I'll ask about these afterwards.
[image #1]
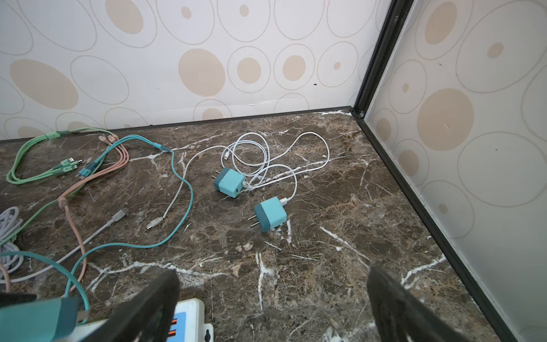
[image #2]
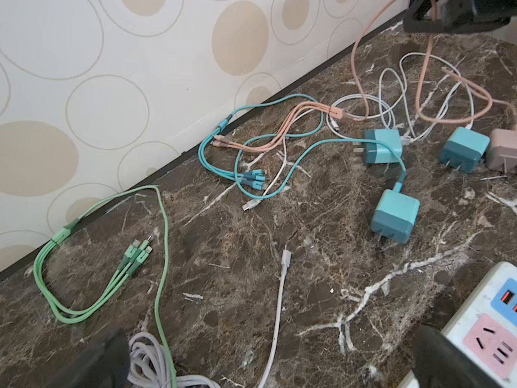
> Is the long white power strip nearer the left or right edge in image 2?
right
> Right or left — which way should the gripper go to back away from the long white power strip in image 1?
right
